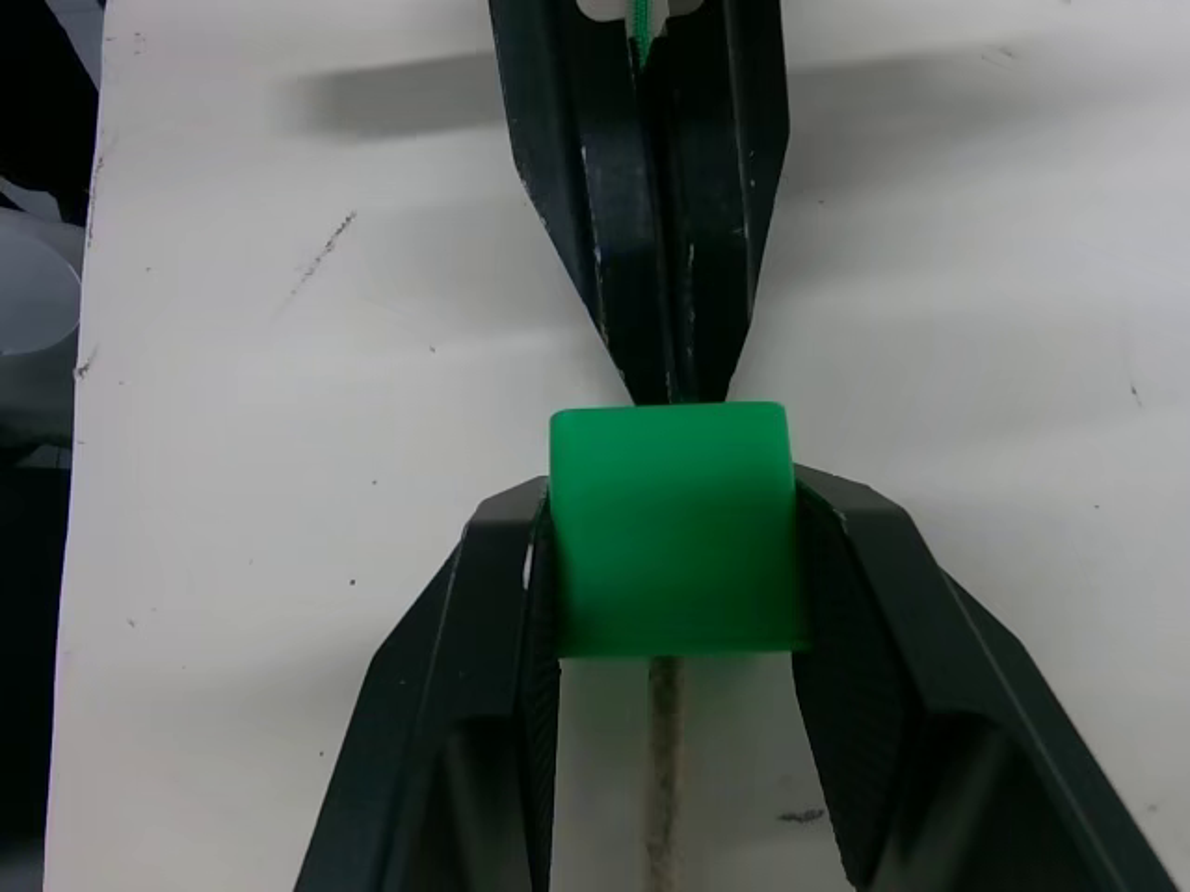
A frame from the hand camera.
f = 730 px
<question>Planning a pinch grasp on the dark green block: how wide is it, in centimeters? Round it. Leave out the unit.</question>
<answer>3</answer>
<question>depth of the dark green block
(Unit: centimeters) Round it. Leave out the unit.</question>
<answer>8</answer>
